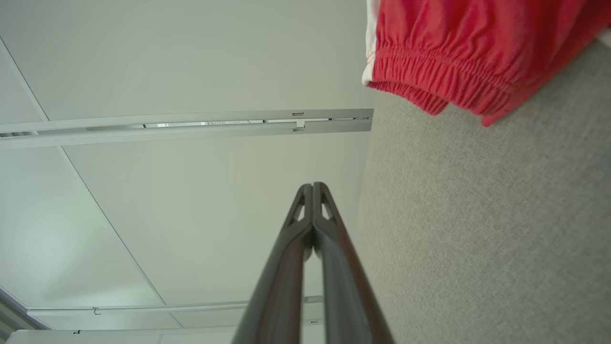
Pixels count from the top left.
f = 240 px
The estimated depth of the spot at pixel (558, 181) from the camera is 4 inches.
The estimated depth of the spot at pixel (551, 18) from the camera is 3 inches.
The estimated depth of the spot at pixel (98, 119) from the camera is 25 inches.
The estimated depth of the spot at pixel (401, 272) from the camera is 11 inches.
